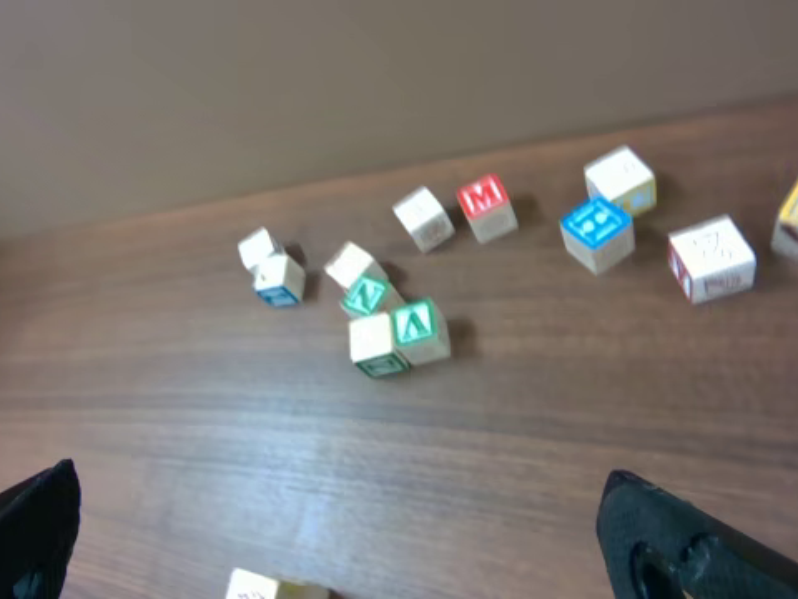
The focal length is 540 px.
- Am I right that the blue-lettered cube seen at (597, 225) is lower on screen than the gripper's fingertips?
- No.
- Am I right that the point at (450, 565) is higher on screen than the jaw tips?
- No.
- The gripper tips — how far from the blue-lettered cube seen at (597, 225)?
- It's 11.5in.
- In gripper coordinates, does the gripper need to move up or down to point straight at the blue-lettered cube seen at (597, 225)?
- Move down.
